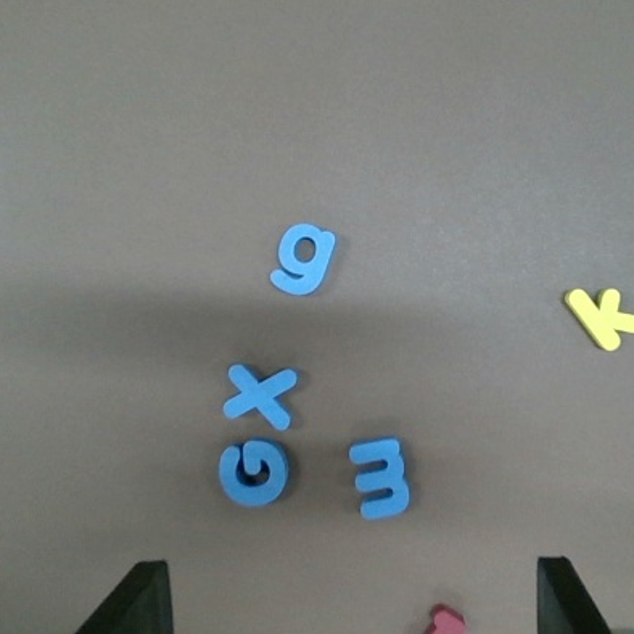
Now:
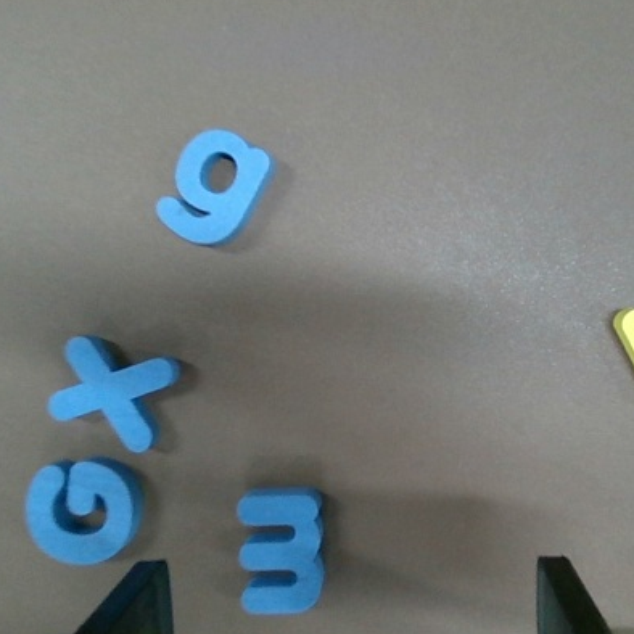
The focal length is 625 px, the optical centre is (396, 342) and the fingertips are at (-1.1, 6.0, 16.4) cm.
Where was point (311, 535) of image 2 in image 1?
[398, 464]
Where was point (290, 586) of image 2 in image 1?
[390, 497]
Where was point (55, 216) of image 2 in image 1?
[207, 291]
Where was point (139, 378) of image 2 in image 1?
[276, 384]
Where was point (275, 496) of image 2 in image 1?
[372, 443]
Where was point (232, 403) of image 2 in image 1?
[334, 390]
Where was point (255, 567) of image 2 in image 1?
[365, 489]
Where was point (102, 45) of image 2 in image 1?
[217, 181]
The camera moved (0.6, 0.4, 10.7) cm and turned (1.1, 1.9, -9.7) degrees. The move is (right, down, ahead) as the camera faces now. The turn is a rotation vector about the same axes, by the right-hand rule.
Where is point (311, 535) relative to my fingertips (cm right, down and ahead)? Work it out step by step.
In image 1: (398, 464)
Lens distortion: small
With the camera's turn undone = (398, 464) rotated by (-1.1, -1.9, 9.7) degrees = (356, 473)
Shift in y = 473 - 535 = -62 px
Pixels from centre = 473 - 342 = 131 px
Depth = (focal length * move down - pixels from centre * move ahead) / shift = (625 * 0.4 - 131 * 10.7) / (-62) = (250 - 1401.7) / (-62) = -1151.7 / (-62) = 18.6 cm
Right of the camera = (x - centre x) * depth / focal length = (311 - 396) * 18.6 / 625 = -2.5 cm
Down from the camera = (y - centre y) * depth / focal length = (535 - 342) * 18.6 / 625 = 5.7 cm
Offset = (right, down, depth) - fingertips = (-2.5, 5.7, 18.6) - (-1.1, 6.0, 16.4) = (-1.4, -0.3, 2.2) cm
Between the fingers? no
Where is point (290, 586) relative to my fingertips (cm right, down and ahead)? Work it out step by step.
In image 1: (390, 497)
Lens distortion: small
With the camera's turn undone = (390, 497) rotated by (-1.1, -1.9, 9.7) degrees = (342, 505)
Shift in y = 505 - 586 = -81 px
Pixels from centre = 505 - 342 = 163 px
Depth = (focal length * move down - pixels from centre * move ahead) / shift = (625 * 0.4 - 163 * 10.7) / (-81) = (250 - 1744.1) / (-81) = -1494.1 / (-81) = 18.4 cm
Right of the camera = (x - centre x) * depth / focal length = (290 - 396) * 18.4 / 625 = -3.1 cm
Down from the camera = (y - centre y) * depth / focal length = (586 - 342) * 18.4 / 625 = 7.2 cm
Offset = (right, down, depth) - fingertips = (-3.1, 7.2, 18.4) - (-1.1, 6.0, 16.4) = (-2.0, 1.2, 2.0) cm
Between the fingers? no
